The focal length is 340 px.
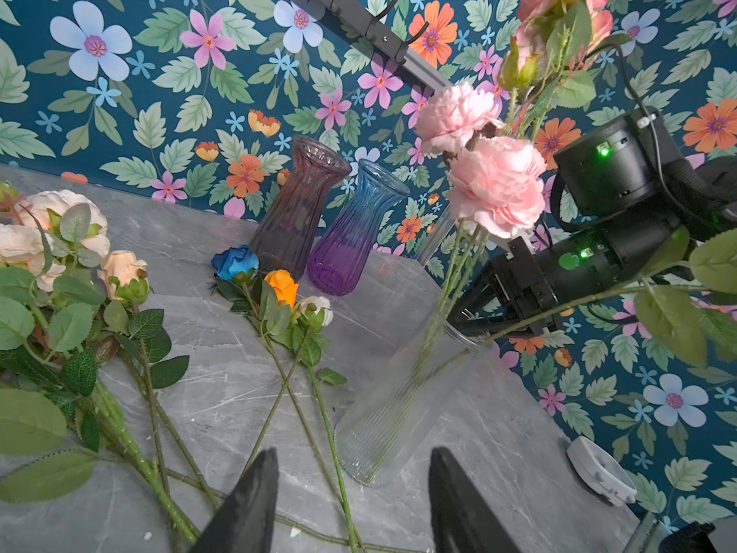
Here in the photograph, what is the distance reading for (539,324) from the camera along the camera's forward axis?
30.8 cm

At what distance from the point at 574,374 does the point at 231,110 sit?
2.839 ft

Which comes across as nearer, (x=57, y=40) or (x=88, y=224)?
(x=88, y=224)

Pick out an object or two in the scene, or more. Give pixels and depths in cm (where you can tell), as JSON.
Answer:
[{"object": "dark purple vase", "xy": [298, 211], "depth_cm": 49.9}, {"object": "blue-purple vase", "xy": [352, 232], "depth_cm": 58.8}, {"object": "clear ribbed vase", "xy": [402, 393]}]

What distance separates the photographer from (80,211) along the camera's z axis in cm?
31.7

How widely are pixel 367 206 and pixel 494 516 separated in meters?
0.520

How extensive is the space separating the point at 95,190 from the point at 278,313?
346 millimetres

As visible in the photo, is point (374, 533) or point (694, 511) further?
point (694, 511)

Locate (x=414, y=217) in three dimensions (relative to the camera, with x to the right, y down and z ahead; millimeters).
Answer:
(127, -157, 969)

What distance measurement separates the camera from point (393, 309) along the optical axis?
0.721m

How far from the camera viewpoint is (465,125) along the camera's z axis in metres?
0.278

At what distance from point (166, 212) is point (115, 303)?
25.7cm

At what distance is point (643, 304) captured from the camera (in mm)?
260

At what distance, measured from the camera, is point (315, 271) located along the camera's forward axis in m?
0.617

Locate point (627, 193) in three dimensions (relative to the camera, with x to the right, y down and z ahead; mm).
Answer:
(205, -61, 274)

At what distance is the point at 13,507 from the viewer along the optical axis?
0.218 m

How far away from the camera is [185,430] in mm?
315

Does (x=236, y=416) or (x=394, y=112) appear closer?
(x=236, y=416)
